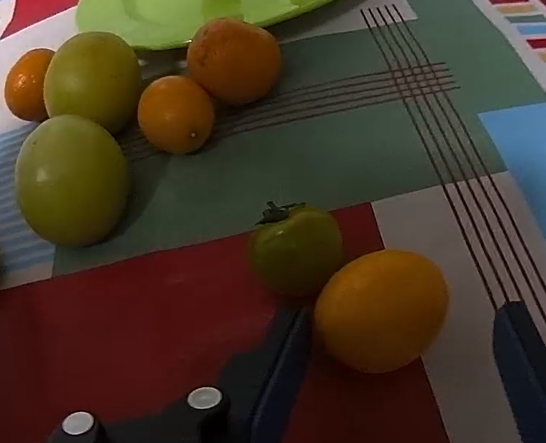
Need the closer of the orange fruit at x=381, y=309 and point x=257, y=331 to the camera.

The orange fruit at x=381, y=309

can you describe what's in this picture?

a dark gripper is close to a small green fruit and a yellow-orange one on a colorful patterned cloth, with more green and orange fruits and part of a lime green dish farther back.

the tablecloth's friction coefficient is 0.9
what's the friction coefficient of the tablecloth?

the tablecloth's friction coefficient is 0.9.

If I drew a straight line from point x=341, y=213 to the orange fruit at x=381, y=309, how long would it be?

55 mm

Find the difference in distance from the camera, point x=287, y=289 versus point x=508, y=344.

46 mm

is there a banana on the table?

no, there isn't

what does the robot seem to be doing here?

it looks like the gripper is reaching in to pick up a piece of fruit from the table.

